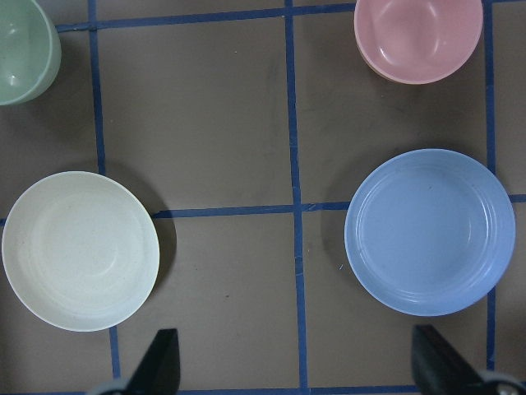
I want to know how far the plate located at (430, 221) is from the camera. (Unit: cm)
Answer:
47.3 centimetres
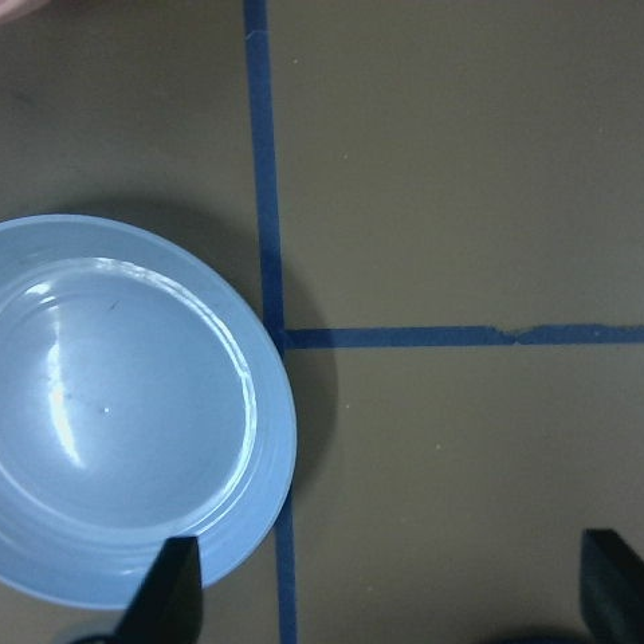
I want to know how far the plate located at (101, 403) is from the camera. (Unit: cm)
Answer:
31.1 centimetres
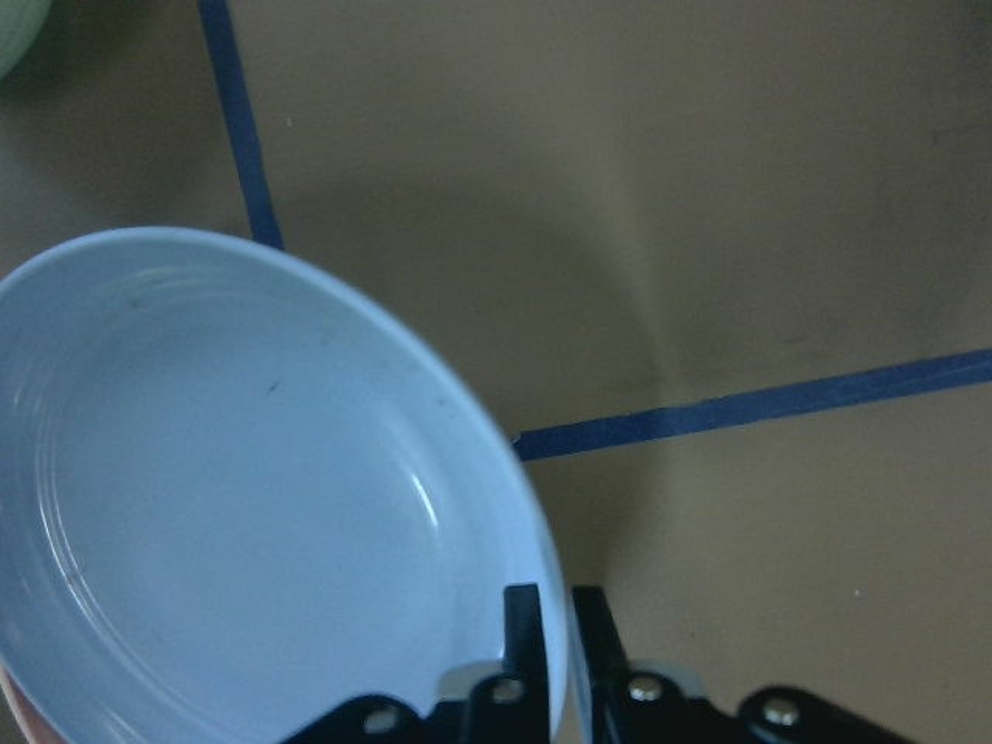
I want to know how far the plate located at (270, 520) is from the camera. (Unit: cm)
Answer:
23.3 centimetres
